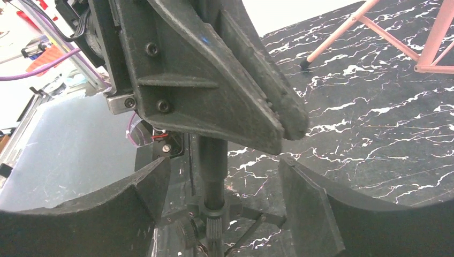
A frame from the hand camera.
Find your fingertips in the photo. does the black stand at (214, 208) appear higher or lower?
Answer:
Lower.
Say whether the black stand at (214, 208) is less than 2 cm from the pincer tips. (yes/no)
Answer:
No.
